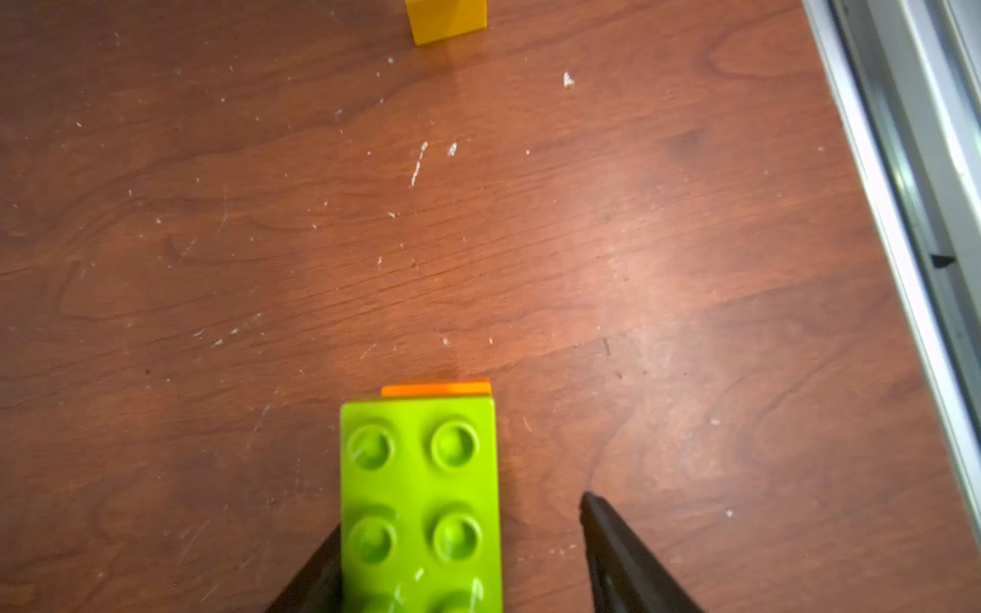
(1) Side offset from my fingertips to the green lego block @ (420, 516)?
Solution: Left 1.3 centimetres
